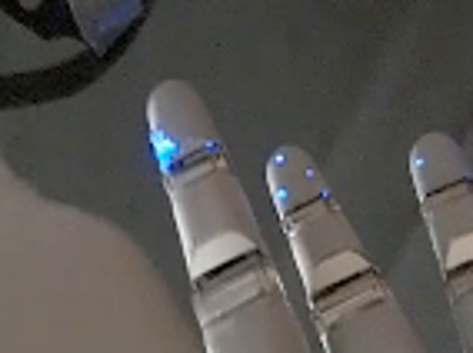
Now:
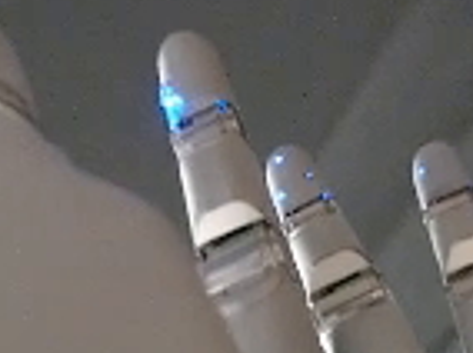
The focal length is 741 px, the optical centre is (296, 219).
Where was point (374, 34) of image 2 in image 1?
[326, 133]
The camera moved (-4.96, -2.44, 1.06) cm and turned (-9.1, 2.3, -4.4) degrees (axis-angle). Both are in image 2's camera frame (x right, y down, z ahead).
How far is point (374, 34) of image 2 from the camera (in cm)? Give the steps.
Same point in image 1: (326, 133)
Lens distortion: small, but non-square pixels can throw off triangulation
Estimated depth: about 55.2 cm
